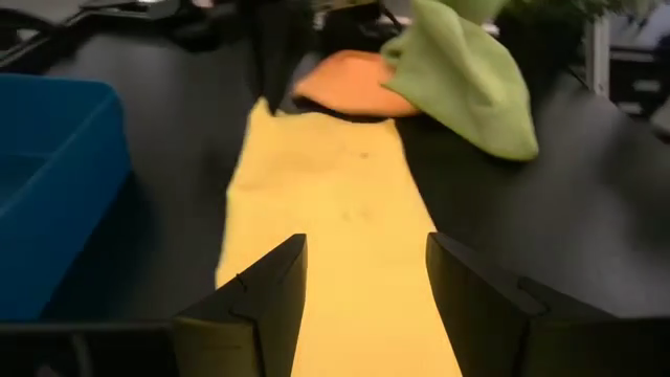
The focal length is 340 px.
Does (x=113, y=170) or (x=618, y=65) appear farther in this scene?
(x=618, y=65)

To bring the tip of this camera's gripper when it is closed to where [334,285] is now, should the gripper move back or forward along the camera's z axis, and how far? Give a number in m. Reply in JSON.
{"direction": "forward", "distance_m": 0.102}

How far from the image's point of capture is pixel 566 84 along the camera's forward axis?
479 millimetres

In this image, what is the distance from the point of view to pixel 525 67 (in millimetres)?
431

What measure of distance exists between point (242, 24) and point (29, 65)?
29.7 cm

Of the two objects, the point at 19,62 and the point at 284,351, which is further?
the point at 19,62

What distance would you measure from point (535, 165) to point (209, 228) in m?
0.302

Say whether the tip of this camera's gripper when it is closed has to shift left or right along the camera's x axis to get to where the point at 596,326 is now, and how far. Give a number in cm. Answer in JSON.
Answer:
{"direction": "right", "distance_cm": 2.5}

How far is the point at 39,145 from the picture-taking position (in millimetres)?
267

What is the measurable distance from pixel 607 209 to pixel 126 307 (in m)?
0.372

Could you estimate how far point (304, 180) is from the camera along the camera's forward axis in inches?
10.91

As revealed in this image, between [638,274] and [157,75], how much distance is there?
19.41 inches

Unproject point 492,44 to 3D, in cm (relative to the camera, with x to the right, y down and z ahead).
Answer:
(15.2, -14.5, 32.9)

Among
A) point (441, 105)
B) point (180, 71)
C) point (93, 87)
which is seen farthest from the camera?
point (180, 71)

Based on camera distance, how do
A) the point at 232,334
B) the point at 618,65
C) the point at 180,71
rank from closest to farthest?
the point at 232,334 → the point at 180,71 → the point at 618,65

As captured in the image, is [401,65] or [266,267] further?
[401,65]

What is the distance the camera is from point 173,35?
11.23 inches

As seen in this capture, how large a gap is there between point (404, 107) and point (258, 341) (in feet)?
1.107

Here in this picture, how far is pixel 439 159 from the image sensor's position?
1.060 ft

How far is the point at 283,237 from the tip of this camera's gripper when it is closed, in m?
0.137

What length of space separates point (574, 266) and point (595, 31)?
0.407m

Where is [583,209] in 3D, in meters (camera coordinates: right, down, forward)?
(0.211, 0.015, 0.288)

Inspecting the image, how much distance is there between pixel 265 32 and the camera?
23.9cm

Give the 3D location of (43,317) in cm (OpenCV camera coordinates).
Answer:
(-16.3, 7.0, 18.6)

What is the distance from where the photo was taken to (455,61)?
326 millimetres

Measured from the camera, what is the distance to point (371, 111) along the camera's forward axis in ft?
1.180

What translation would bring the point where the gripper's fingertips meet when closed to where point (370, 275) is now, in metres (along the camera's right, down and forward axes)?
(0.011, 0.035, 0.109)
